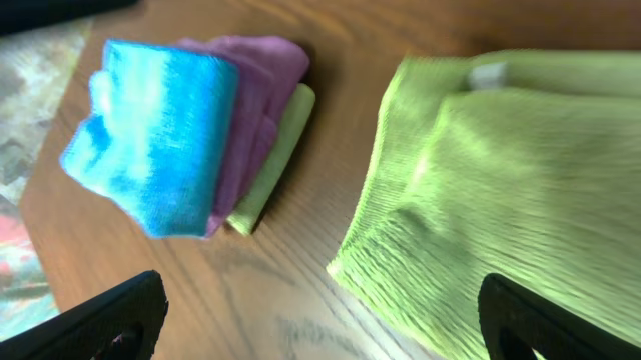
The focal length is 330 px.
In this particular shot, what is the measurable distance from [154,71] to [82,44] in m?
0.55

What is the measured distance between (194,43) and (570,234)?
0.28 meters

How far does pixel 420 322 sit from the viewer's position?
15.4 centimetres

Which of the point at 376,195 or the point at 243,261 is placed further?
the point at 243,261

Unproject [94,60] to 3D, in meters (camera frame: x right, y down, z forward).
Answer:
(-0.357, -0.190, 0.516)

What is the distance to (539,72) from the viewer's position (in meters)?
0.16

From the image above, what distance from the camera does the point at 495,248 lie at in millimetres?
156

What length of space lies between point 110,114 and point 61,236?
0.32m

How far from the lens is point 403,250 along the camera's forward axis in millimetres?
169

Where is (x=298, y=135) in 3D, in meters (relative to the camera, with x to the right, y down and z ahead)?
(-0.015, -0.034, 0.255)

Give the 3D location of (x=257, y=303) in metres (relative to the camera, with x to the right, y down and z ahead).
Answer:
(-0.047, 0.099, 0.258)

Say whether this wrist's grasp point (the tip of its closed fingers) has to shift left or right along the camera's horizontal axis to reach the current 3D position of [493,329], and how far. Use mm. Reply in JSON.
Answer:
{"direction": "right", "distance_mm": 48}

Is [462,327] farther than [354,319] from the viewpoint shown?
No

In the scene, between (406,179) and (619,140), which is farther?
(406,179)

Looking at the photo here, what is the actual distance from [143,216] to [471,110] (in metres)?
0.20

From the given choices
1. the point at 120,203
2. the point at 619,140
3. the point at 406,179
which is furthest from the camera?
the point at 120,203

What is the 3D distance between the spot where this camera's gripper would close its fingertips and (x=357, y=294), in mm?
80

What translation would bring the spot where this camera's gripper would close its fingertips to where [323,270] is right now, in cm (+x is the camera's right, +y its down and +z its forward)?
(0.4, 3.1, 13.8)

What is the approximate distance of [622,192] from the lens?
134mm

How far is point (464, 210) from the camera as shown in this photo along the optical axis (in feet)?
0.56

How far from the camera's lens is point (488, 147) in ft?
0.54

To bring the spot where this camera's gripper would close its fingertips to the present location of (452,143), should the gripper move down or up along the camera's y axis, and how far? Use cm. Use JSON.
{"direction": "up", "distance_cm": 5.4}

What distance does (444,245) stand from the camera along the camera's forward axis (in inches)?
6.66

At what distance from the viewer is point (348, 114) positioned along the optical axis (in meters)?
0.24

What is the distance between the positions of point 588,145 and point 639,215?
1.34 inches

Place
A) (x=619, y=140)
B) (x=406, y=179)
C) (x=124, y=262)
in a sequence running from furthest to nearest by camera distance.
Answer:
(x=124, y=262) > (x=406, y=179) > (x=619, y=140)

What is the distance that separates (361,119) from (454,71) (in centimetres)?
8.1
